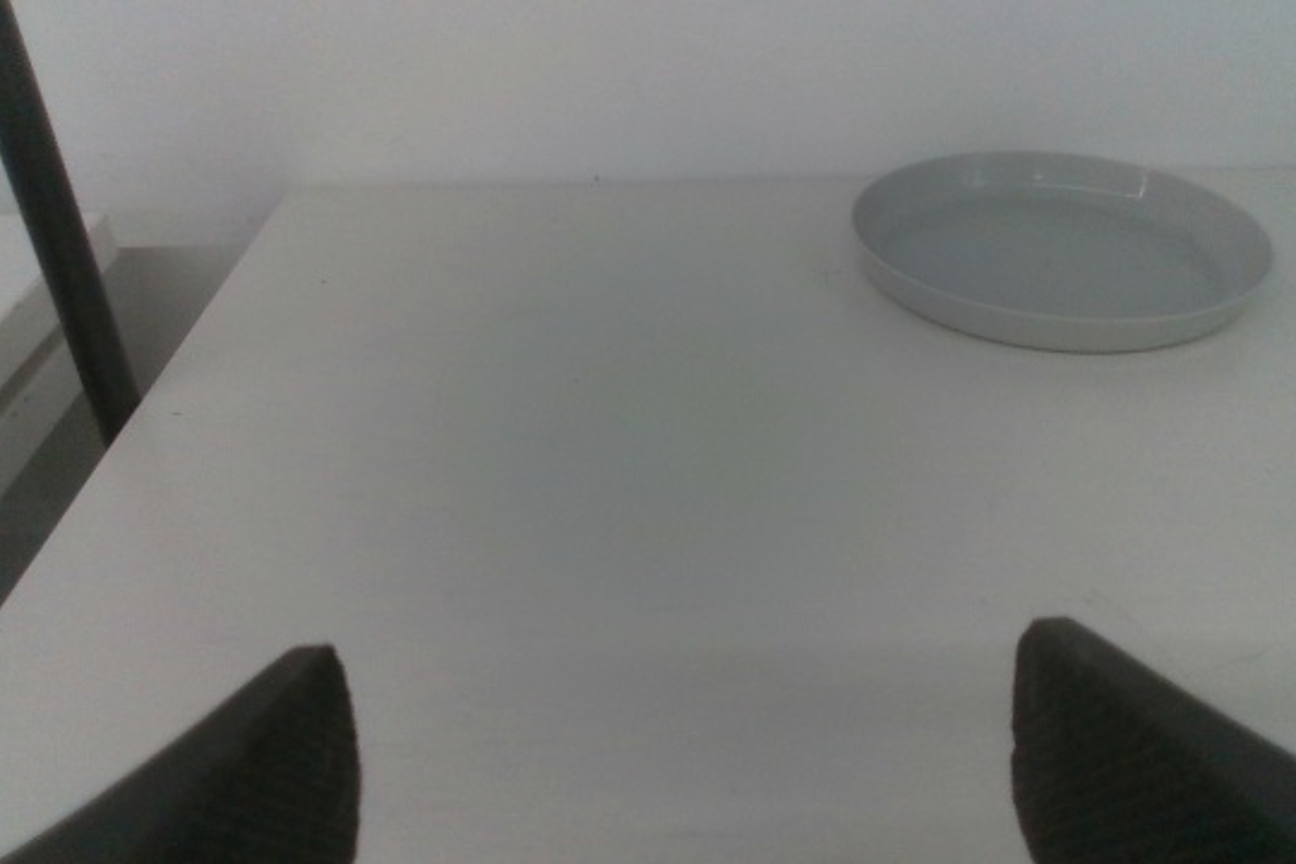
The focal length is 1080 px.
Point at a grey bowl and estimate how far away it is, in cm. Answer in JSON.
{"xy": [1062, 246], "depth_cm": 54.1}
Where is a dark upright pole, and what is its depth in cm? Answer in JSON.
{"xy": [37, 217], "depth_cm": 39.3}
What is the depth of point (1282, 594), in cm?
33.1
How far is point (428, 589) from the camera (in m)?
0.344
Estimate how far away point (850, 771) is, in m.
0.280
